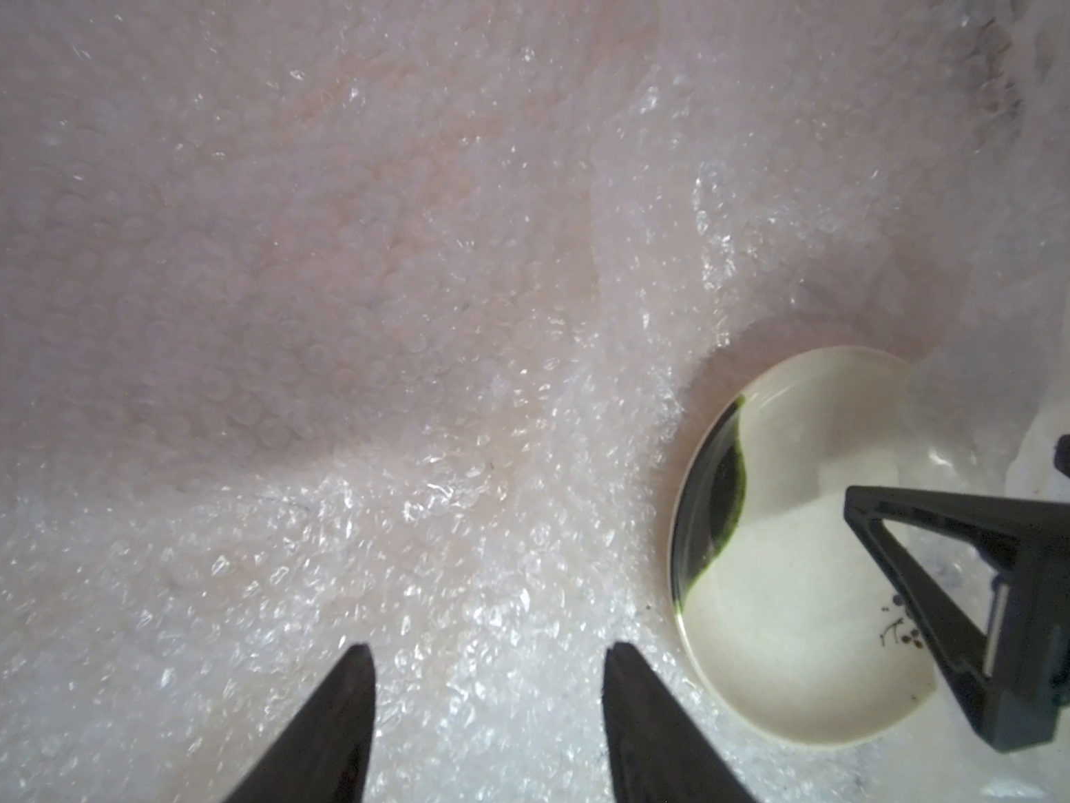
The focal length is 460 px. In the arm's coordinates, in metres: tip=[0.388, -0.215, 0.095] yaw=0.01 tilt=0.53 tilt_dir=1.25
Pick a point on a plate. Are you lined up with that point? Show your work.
Plate: at (807, 622)
Going straight down, the gripper lands at: (446, 561)
Error right in the image ≈ 0.157 m
Error up in the image ≈ -0.033 m
Image right, in the arm's axes = (cos(yaw), sin(yaw)) = (cos(0.01), sin(0.01)) = (1.000, 0.010)
Image up, in the arm's axes = (-sin(yaw), cos(yaw)) = (-0.010, 1.000)
Move = error right × image right + error up × image up = 0.157 × (1.000, 0.010) + (-0.033) × (-0.010, 1.000) = (0.157, -0.031) m
Target = tip + move = (0.388, -0.215) + (0.157, -0.031) = (0.545, -0.246) m
Length of the move = √(0.157² + (-0.031)²) = 0.160 m
Lined up (within 0.02 m)? 0.160 ≥ 0.02, so no
